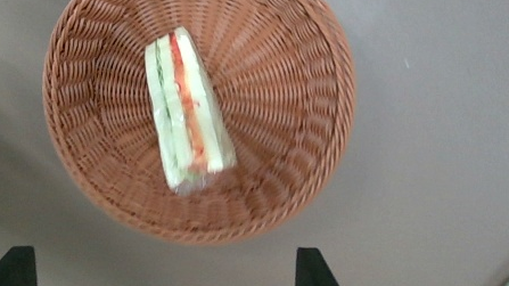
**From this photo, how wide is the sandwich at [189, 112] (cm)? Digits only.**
5.7

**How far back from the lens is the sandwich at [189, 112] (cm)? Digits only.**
37.7

